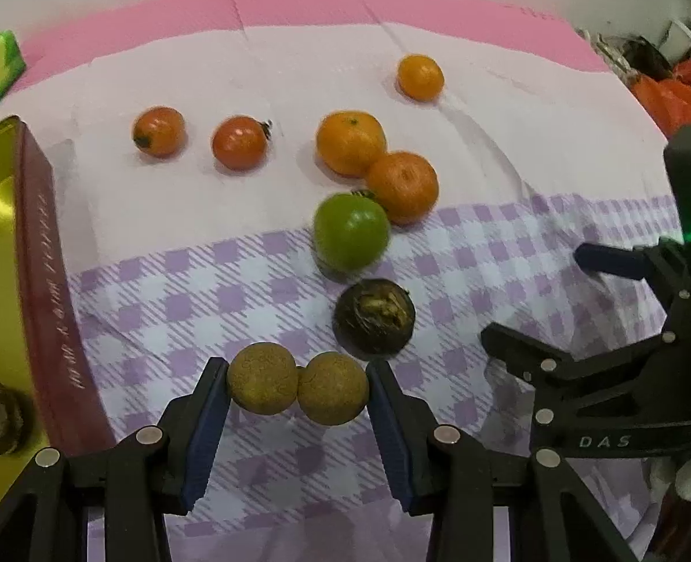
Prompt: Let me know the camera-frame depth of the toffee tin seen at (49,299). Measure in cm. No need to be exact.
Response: 12 cm.

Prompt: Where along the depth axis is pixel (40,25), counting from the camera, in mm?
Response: 241 mm.

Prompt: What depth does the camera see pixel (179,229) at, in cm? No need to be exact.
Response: 17 cm.

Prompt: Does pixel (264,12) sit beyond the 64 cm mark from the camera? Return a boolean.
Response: False

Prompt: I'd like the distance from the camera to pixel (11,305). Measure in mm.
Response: 133 mm.

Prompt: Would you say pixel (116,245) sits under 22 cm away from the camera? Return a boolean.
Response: True

